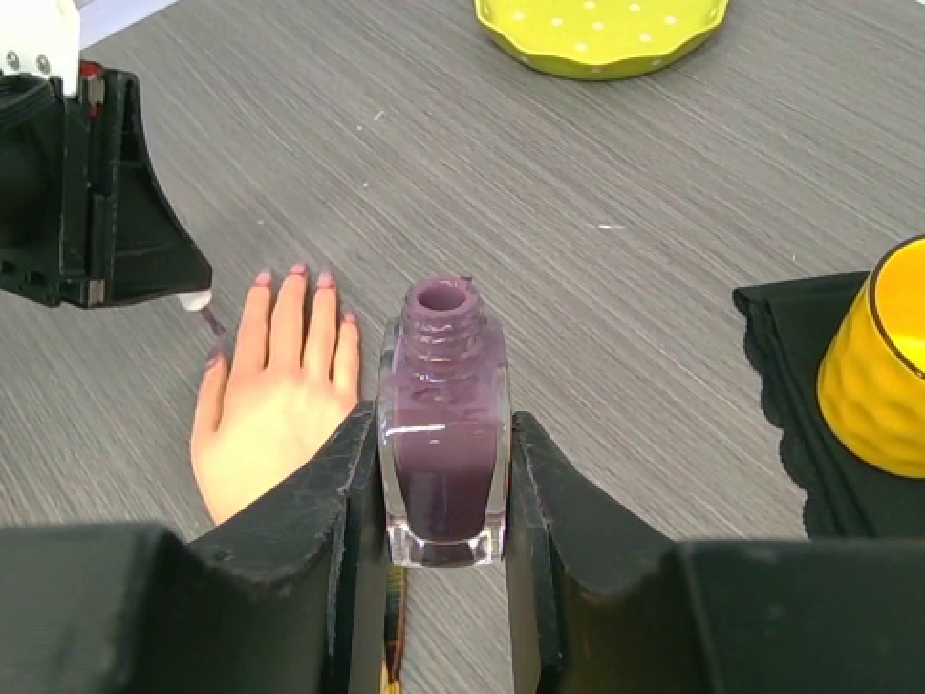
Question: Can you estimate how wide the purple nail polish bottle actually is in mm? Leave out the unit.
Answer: 20

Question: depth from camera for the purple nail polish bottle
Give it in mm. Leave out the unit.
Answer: 113

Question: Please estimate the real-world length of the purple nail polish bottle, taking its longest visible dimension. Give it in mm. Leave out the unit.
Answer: 47

